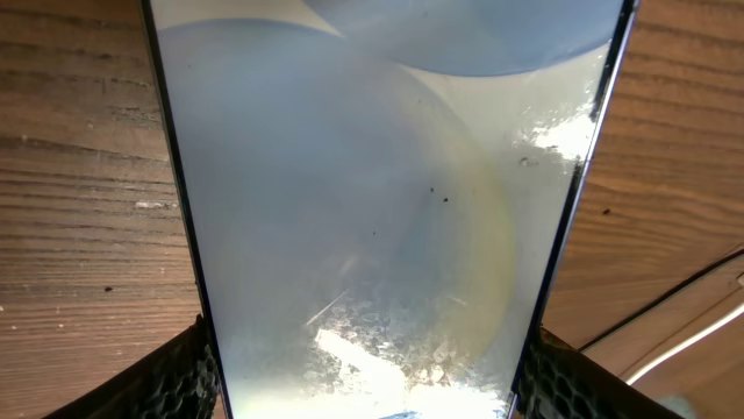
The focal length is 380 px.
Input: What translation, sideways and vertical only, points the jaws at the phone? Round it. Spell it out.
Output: Right zero centimetres; up six centimetres.
